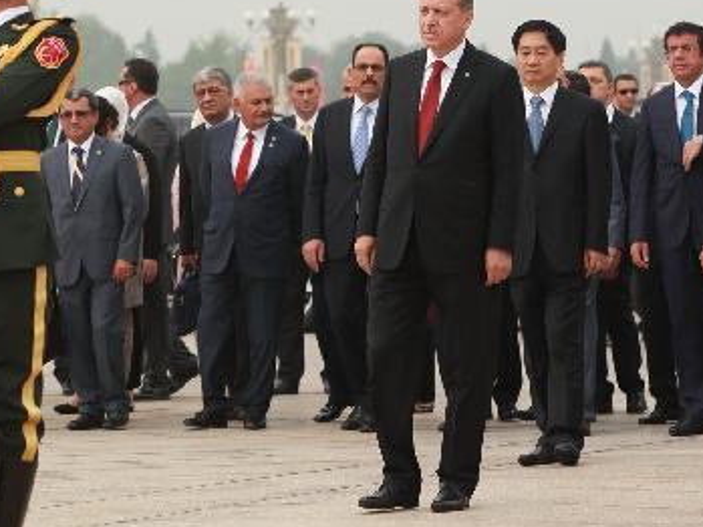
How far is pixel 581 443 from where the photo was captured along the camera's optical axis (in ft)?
40.4

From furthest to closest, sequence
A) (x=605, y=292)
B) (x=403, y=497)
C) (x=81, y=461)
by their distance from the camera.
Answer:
(x=605, y=292), (x=81, y=461), (x=403, y=497)

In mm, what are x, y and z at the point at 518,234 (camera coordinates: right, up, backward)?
(808, 143, -13167)

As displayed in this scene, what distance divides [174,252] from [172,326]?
2.99 metres

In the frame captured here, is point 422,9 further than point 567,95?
No

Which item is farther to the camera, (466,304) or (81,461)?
(81,461)

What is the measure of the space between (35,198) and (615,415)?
8587mm

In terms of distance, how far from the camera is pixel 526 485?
11.3 m

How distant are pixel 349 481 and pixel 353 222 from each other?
3484 mm

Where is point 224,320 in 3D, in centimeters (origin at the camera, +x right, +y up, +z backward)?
(-72, -33, -1532)

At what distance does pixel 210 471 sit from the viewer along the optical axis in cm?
1210

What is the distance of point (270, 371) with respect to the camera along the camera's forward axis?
14893 millimetres

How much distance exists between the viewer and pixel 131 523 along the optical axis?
9881mm

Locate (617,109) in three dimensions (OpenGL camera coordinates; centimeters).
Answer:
(161, 94, -1652)

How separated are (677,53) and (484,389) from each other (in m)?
4.55

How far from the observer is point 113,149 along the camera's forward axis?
15.3m

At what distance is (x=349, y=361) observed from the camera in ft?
49.5

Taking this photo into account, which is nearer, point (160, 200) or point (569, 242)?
point (569, 242)

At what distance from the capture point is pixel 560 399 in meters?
12.4

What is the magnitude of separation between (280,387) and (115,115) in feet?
7.90

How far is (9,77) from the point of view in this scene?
24.6 ft

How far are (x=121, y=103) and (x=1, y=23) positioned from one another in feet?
33.3

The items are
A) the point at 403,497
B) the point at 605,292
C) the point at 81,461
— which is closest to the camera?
the point at 403,497
